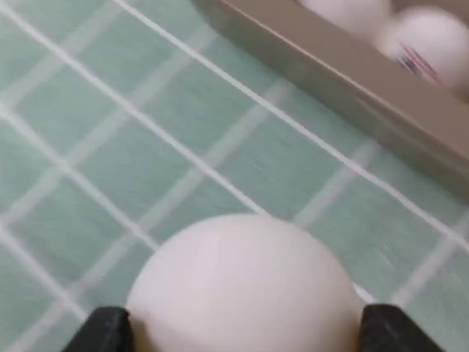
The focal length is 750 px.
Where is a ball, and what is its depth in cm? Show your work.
Location: (242, 301)
Edge pixels: (134, 334), (357, 334)
Span in the image = 357 - 134 = 223 px
Real span ≈ 3.3 cm
Distance = focal length × real span / span in the image = 750 × 3.3 / 223 = 11.1 cm
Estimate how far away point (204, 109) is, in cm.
32.7
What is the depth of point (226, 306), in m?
0.11
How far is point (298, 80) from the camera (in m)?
0.32
